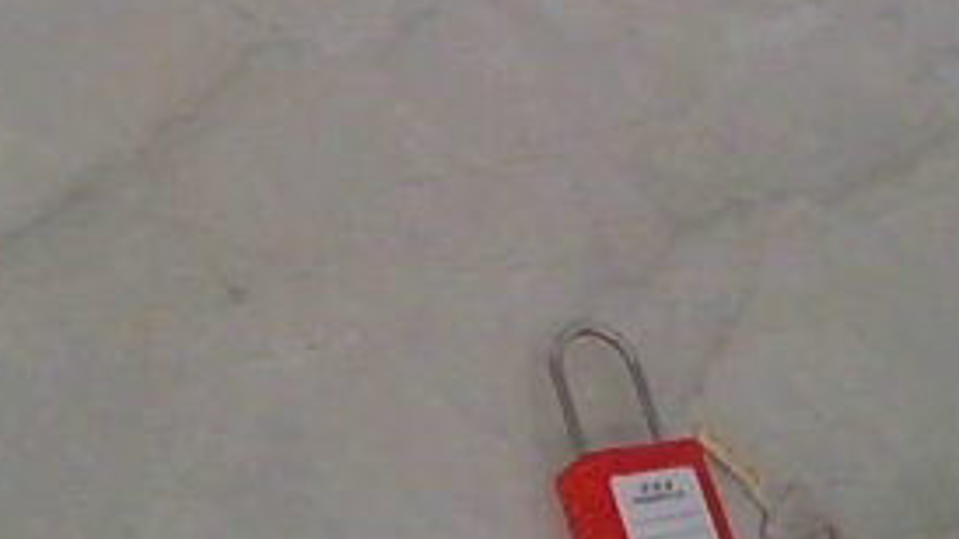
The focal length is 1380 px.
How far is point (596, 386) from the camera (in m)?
0.407
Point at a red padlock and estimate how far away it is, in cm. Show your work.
Pixel: (642, 505)
Edge pixels: (560, 496), (702, 449)
Size in the image = √((702 − 560)² + (496 − 449)²) = 150 px
Actual size ≈ 4.3 cm
Depth = focal length × actual size ÷ size in the image = 1380 × 4.3 ÷ 150 = 39.6 cm
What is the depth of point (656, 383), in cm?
41.6
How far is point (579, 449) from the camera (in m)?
0.391
